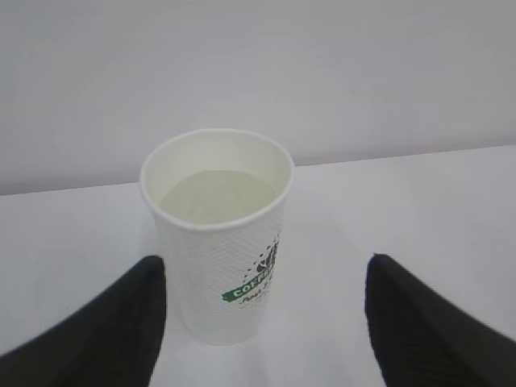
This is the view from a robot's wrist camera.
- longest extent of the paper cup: 127 mm.
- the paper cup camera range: 192 mm.
